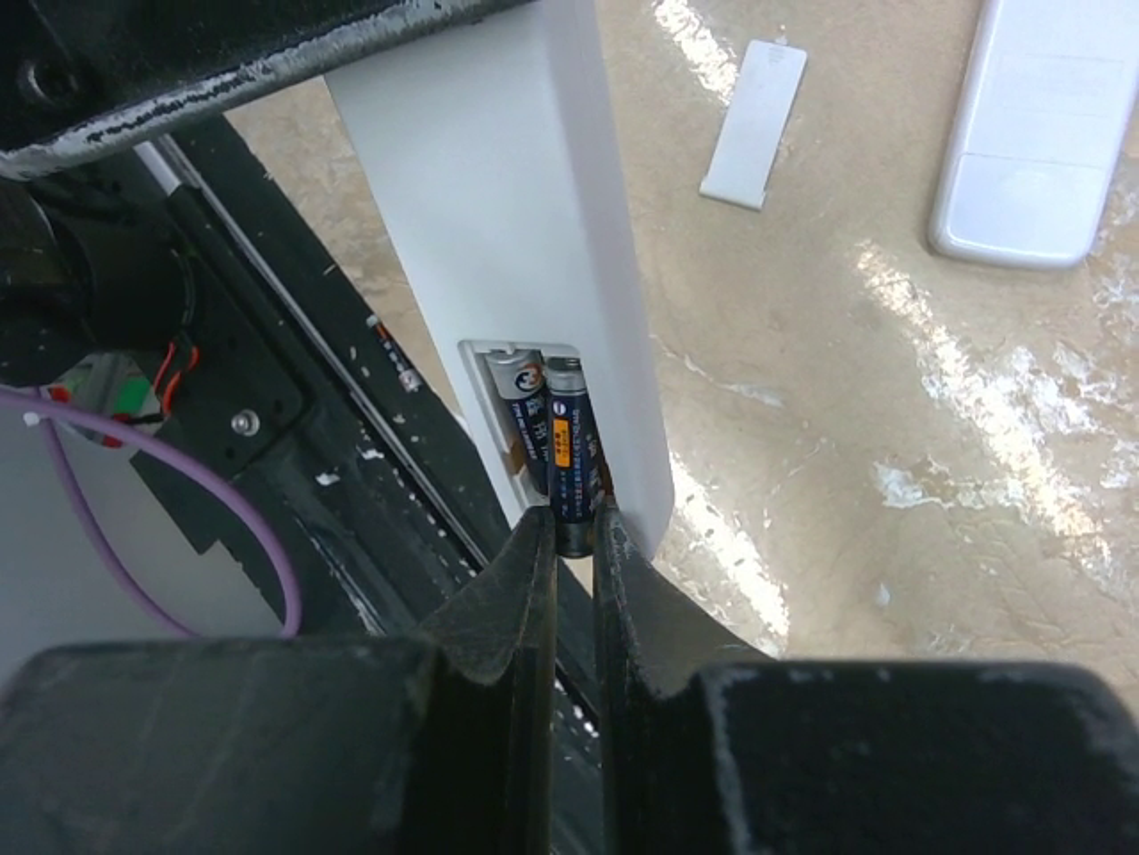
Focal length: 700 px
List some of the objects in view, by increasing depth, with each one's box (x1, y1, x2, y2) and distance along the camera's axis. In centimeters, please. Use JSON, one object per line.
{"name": "white plastic device", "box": [327, 0, 673, 556], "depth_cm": 9.6}
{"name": "white plastic device", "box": [929, 0, 1139, 269], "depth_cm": 23.9}
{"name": "white plastic device", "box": [699, 41, 806, 210], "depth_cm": 27.4}

